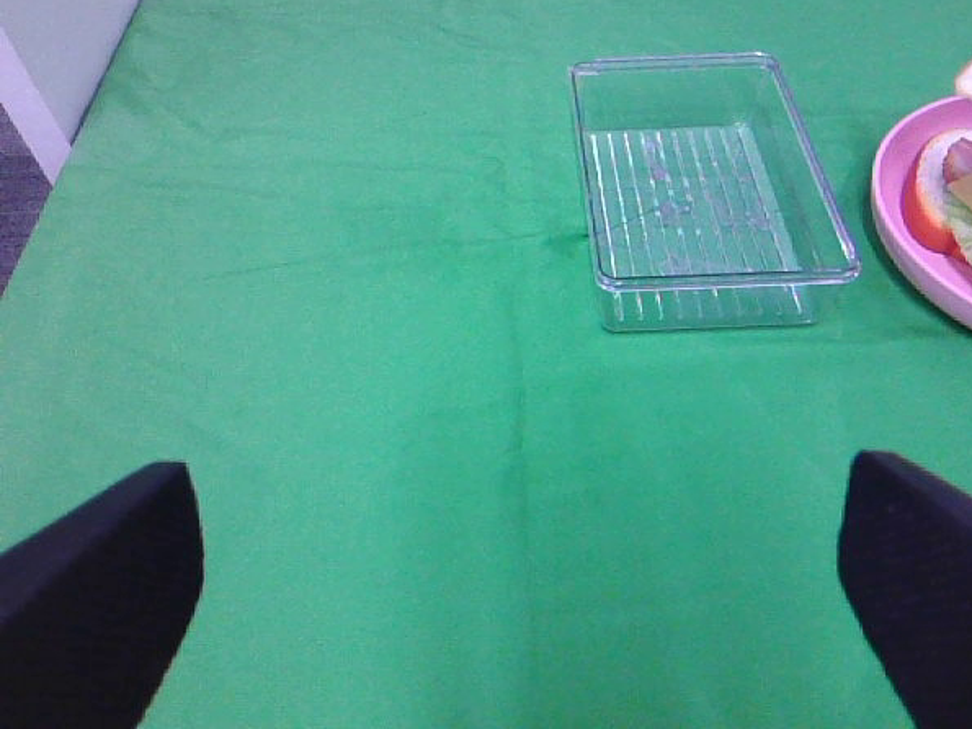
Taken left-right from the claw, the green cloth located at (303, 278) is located 0.12 metres left.
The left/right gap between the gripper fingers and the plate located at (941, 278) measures 0.23 metres right.
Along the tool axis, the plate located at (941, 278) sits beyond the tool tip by 0.31 metres.
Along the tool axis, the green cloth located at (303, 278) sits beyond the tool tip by 0.35 metres.
